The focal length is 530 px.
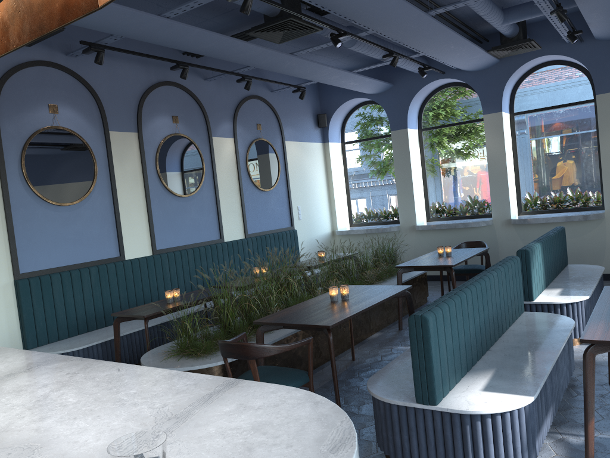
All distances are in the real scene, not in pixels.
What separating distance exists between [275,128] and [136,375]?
744cm

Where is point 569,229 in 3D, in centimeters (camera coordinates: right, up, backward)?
(397, -1, -792)

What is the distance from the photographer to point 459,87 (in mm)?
9102

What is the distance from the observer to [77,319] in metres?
5.66

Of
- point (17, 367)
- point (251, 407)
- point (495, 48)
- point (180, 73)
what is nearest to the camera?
point (251, 407)

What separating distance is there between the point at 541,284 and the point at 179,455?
4907mm

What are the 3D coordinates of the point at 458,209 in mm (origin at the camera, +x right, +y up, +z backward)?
(2718, 342, -9325)

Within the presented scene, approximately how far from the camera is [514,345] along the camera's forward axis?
12.3ft

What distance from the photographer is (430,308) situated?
9.77 feet

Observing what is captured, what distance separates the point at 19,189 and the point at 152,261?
5.75 ft

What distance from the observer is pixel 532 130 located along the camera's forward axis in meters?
8.52

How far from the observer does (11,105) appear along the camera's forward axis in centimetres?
529

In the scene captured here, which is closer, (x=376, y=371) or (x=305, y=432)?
(x=305, y=432)

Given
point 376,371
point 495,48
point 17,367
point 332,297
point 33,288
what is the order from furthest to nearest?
point 495,48 > point 33,288 > point 376,371 > point 332,297 > point 17,367

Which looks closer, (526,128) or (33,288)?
(33,288)

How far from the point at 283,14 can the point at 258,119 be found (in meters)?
3.12

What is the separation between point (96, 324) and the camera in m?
5.85

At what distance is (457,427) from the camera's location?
2.82 meters

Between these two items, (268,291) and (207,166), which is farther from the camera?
(207,166)

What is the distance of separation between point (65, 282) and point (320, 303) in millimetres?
2882

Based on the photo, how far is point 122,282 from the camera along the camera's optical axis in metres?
6.15

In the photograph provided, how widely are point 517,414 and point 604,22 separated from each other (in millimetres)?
5621

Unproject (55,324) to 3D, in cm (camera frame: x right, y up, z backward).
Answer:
(-258, -99, -545)
